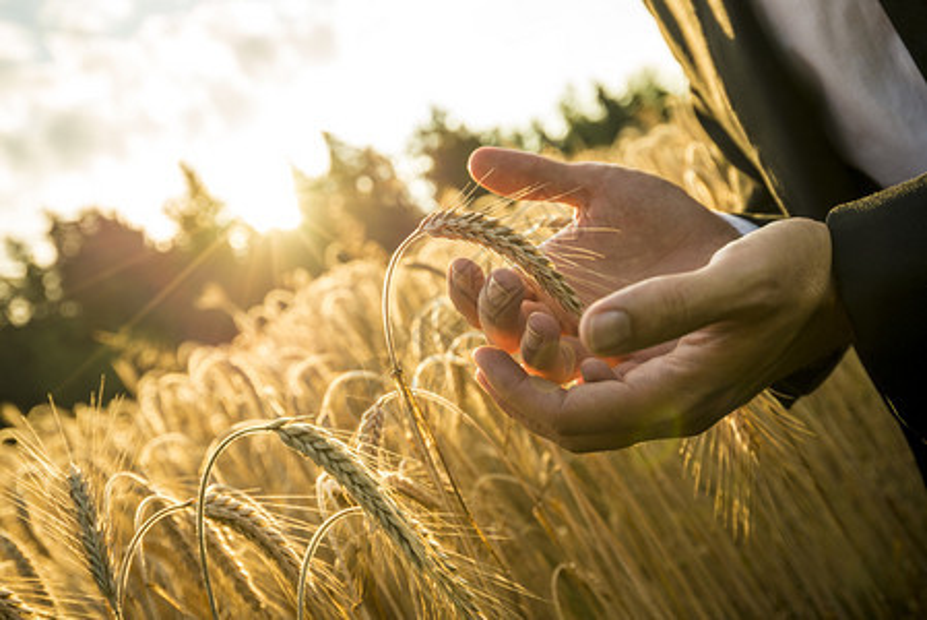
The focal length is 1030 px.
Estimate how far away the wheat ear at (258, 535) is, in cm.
49.2
